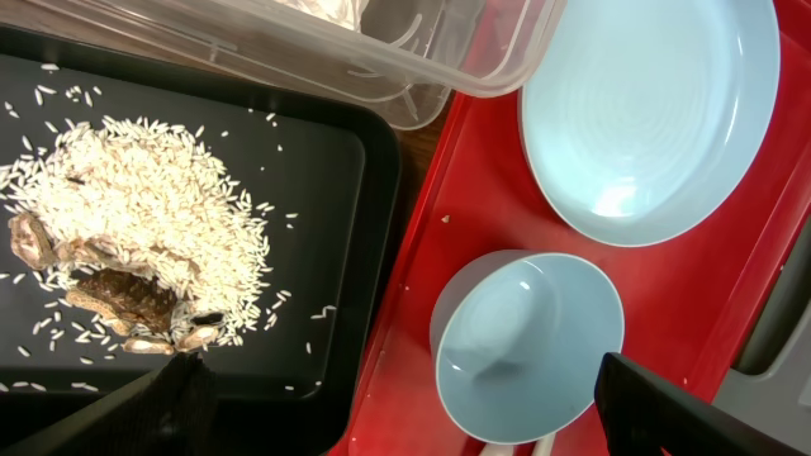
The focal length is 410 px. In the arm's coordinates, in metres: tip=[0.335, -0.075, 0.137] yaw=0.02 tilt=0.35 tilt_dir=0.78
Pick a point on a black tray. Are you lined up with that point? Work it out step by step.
Black tray: pixel (331, 190)
Going straight down, the gripper lands at: (338, 235)
Gap right in the image ~ -0.002 m
Gap up in the image ~ 0.026 m
Image right, in the arm's axes = (cos(yaw), sin(yaw)) = (cos(0.02), sin(0.02)) = (1.000, 0.020)
Image up, in the arm's axes = (-sin(yaw), cos(yaw)) = (-0.020, 1.000)
Move = gap right * image right + gap up * image up = -0.002 * (1.000, 0.020) + 0.026 * (-0.020, 1.000) = (-0.003, 0.026) m
New position = tip + move = (0.335, -0.075) + (-0.003, 0.026) = (0.332, -0.049) m
Length of the move = sqrt((-0.003)**2 + 0.026**2) = 0.026 m
Lined up (within 0.02 m)? 0.026 >= 0.02, so no
